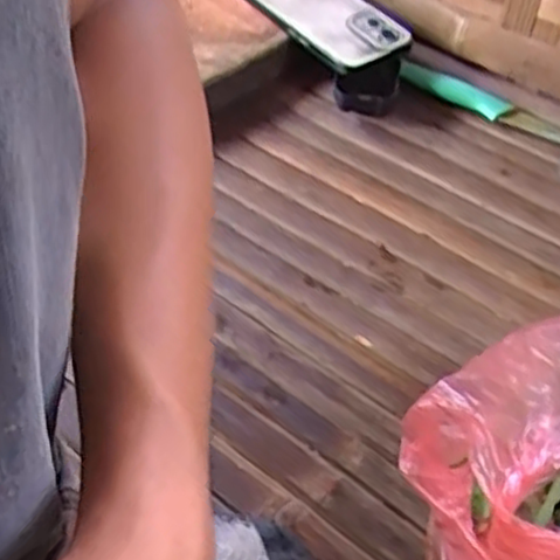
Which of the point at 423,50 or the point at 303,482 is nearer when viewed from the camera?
the point at 303,482

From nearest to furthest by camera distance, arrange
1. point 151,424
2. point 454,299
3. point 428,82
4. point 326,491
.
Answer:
point 151,424 < point 326,491 < point 454,299 < point 428,82

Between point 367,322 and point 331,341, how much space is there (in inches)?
1.18

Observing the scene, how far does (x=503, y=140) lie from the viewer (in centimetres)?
68.0

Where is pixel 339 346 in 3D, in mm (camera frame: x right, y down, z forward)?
(40, 44, 557)

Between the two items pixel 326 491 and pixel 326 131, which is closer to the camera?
pixel 326 491

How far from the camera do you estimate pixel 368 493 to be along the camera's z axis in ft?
1.616

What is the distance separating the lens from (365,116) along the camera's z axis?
692mm

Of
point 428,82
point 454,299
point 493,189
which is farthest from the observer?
point 428,82

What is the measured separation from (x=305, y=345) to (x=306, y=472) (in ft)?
0.301

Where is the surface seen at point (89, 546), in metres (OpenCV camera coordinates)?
(-0.052, 0.073, 0.228)

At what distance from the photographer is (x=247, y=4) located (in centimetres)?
73.9

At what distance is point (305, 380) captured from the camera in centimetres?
54.0

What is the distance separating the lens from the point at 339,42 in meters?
0.692

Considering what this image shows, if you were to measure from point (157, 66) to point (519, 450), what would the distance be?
19.7cm

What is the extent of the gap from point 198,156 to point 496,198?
392 millimetres

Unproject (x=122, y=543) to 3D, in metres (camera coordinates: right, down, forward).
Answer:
(-0.043, 0.072, 0.227)

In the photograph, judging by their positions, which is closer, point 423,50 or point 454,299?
point 454,299

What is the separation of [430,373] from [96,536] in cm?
34.9

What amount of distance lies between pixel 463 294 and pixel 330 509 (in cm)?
18.6

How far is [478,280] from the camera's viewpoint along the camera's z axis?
1.950 ft

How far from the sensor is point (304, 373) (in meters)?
0.543

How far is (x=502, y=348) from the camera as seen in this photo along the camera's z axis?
37.5 centimetres
